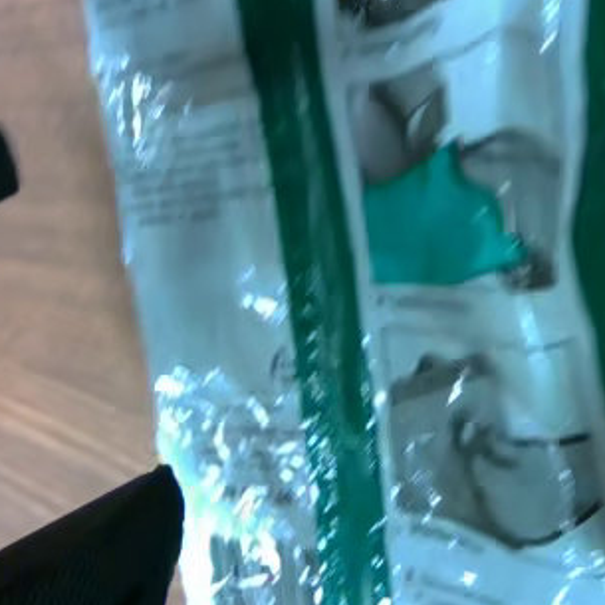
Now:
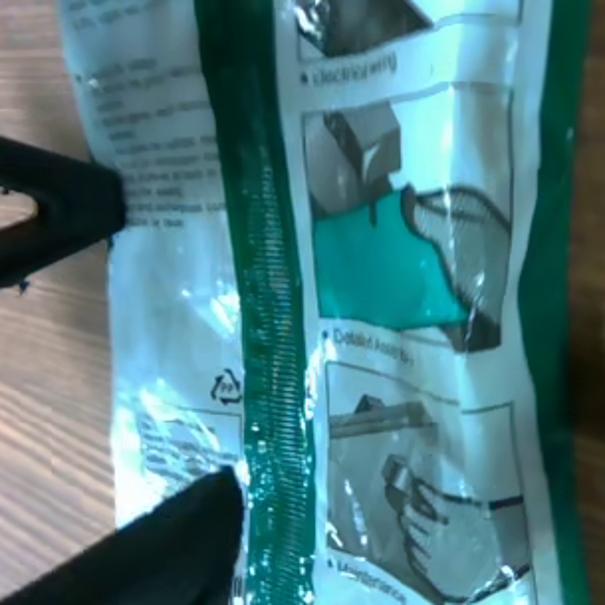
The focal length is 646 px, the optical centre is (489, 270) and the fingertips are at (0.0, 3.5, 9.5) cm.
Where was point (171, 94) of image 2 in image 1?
[206, 83]
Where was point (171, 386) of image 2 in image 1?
[226, 372]
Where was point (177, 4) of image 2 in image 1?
out of view
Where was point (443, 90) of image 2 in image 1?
[486, 40]
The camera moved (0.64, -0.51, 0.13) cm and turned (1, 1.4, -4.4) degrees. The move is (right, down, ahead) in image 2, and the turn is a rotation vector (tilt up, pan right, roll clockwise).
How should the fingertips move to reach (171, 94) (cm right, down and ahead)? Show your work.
Same point in image 1: (206, 83)
Lens distortion: small
Corrected for the turn = (206, 83) rotated by (-1, -1.4, 4.4) degrees = (203, 71)
Disparity in x = 203 − 171 = 32 px
Pixels from centre = 203 − 489 = -286 px
Depth = (focal length × move right − pixels from centre × move ahead) / disparity = (646 × 0.64 − (-286) × 0.13) / 32 = (413.44 − (-37.18)) / 32 = 450.62 / 32 = 14.1 cm
Right of the camera = (x − centre x) × depth / focal length = (171 − 489) × 14.1 / 646 = -6.9 cm
Down from the camera = (y − centre y) × depth / focal length = (94 − 270) × 14.1 / 646 = -3.8 cm
Offset = (right, down, depth) − fingertips = (-6.9, -3.8, 14.1) − (0.0, 3.5, 9.5) = (-6.9, -7.3, 4.6) cm
Would closing now pinch that exact spot? no
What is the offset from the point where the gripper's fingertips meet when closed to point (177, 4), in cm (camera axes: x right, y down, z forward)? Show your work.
Same point in image 1: out of view, so can't triangulate
Estimated depth ≈ 12.7 cm
Right of the camera = (x − centre x) × depth / focal length = (177 − 489) × 12.7 / 646 = -6.1 cm
Down from the camera = (y − centre y) × depth / focal length = (4 − 270) × 12.7 / 646 = -5.2 cm
Offset = (right, down, depth) − fingertips = (-6.1, -5.2, 12.7) − (0.0, 3.5, 9.5) = (-6.1, -8.7, 3.2) cm
Would closing now pinch that exact spot? no
